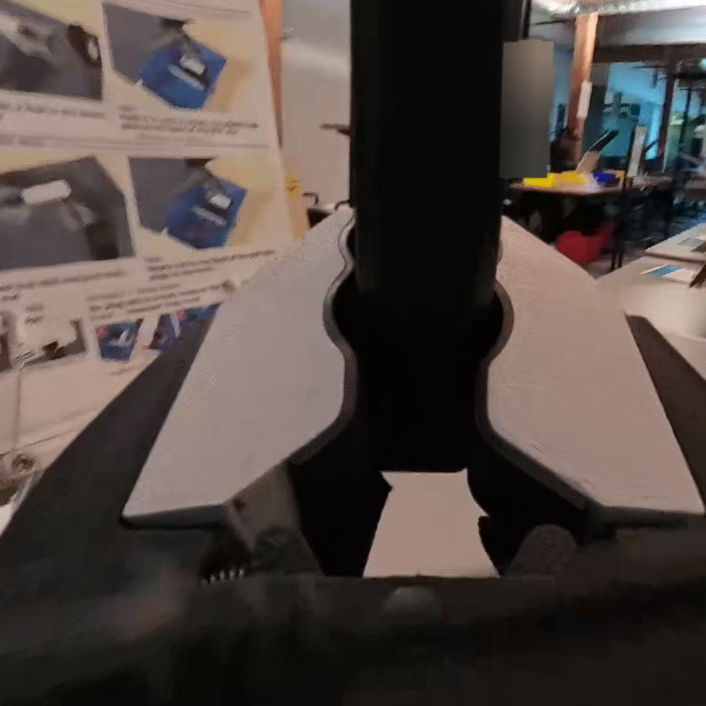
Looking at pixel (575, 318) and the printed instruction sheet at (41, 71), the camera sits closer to pixel (575, 318).
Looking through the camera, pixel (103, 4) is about 0.388 m away.
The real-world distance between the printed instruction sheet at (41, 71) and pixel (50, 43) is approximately 0.023 m.
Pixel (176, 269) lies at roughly 0.437 m from the camera.
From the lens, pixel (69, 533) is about 0.071 m away.
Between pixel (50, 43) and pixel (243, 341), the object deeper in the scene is pixel (50, 43).
